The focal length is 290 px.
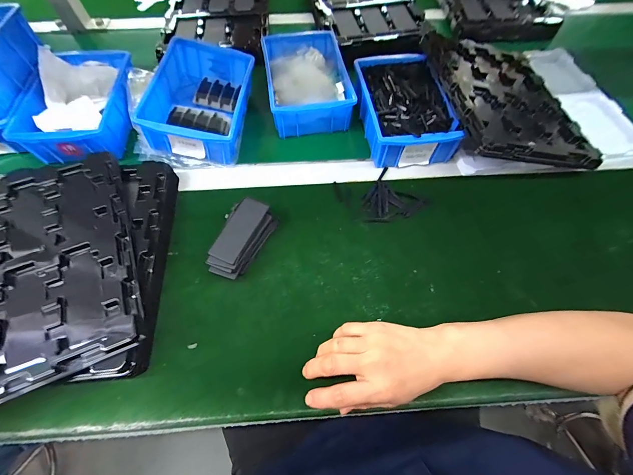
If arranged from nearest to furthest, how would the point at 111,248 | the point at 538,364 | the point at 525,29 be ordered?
the point at 538,364 < the point at 111,248 < the point at 525,29

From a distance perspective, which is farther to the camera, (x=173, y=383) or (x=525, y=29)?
(x=525, y=29)

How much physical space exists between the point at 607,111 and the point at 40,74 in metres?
0.969

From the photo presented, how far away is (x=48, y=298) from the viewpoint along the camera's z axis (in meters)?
0.314

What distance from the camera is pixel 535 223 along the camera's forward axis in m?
0.462

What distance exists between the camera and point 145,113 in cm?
41.7

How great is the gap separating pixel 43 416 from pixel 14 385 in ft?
0.178

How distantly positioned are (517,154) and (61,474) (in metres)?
1.322

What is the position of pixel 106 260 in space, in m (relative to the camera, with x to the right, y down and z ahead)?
(-0.238, 0.026, 0.328)

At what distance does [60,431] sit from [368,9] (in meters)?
0.851

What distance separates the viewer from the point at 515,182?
450 millimetres

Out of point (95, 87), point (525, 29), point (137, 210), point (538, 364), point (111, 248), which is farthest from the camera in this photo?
point (525, 29)

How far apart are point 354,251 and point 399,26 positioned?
51.2 cm

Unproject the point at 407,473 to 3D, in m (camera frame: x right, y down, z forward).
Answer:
(0.076, 0.195, 0.239)

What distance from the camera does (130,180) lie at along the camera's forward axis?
1.331ft

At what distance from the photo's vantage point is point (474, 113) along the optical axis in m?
0.411

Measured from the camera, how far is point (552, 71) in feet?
2.077

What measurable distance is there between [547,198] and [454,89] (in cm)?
21.7

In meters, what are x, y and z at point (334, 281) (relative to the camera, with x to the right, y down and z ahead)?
(0.024, 0.057, 0.374)

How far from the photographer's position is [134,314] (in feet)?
0.993

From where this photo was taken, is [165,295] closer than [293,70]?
Yes

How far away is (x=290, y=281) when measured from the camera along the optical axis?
37.2cm

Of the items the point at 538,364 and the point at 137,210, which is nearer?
the point at 538,364
